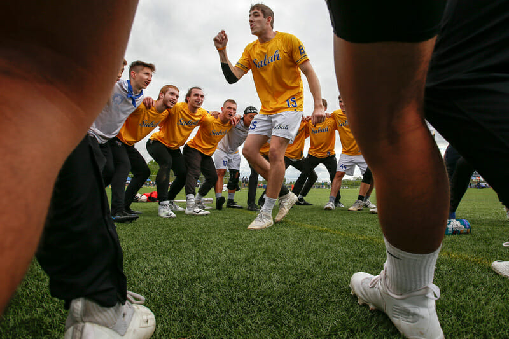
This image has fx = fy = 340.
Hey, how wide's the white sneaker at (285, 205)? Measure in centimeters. Roughly 9.7cm.
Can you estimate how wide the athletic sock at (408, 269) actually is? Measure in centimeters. Around 10.0cm, I'd say.
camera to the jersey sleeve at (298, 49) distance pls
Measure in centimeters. I'd say 225.5cm.
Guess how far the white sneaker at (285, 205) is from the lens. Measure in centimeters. Roughly 256.3cm.
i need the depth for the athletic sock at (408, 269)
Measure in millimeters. Depth: 669mm.
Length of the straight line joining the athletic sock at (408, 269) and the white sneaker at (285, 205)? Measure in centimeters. Around 189.7cm.
